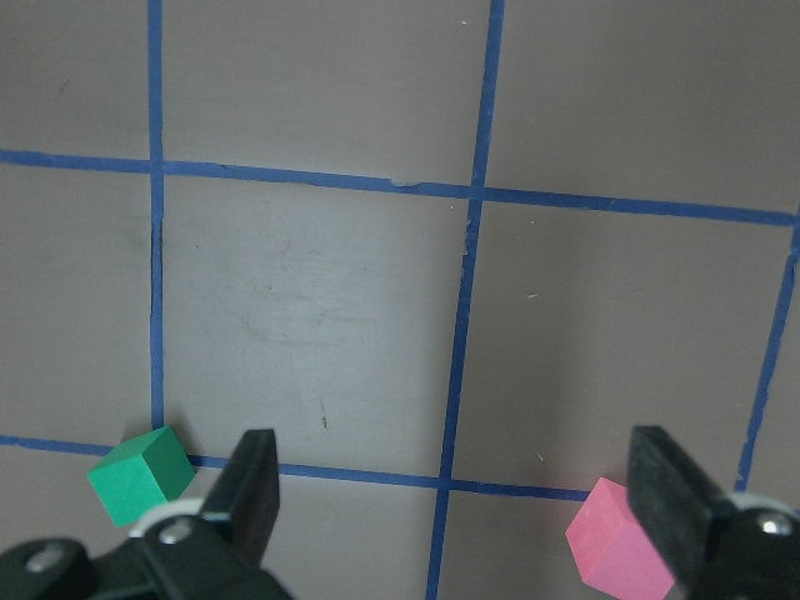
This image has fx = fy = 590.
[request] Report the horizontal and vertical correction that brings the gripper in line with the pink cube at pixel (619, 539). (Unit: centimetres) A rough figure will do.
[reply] 13 cm right, then 18 cm down.
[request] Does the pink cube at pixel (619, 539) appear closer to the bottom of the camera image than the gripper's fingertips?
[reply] Yes.
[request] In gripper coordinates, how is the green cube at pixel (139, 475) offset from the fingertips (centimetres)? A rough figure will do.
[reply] 21 cm left, then 14 cm down, then 24 cm forward.
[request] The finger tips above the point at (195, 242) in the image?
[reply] No.
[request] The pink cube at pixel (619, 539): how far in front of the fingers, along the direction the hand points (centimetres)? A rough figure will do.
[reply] 22 cm.
